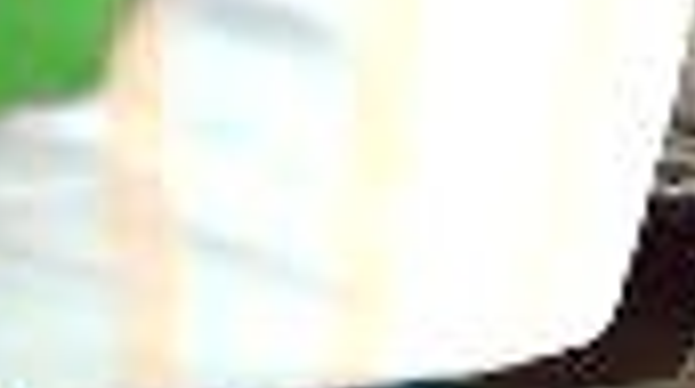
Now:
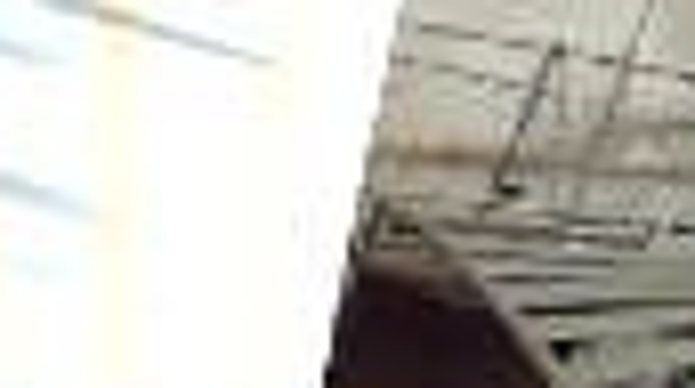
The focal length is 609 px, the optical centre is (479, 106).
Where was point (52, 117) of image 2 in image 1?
out of view
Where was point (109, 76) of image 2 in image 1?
out of view
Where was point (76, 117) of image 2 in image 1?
out of view
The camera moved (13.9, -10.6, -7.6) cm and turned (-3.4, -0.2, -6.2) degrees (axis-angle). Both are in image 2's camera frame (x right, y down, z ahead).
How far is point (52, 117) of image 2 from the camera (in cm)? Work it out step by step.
In image 1: out of view, so can't triangulate
Depth ≈ 19.8 cm
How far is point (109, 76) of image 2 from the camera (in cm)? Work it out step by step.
In image 1: out of view, so can't triangulate
Depth ≈ 20.1 cm
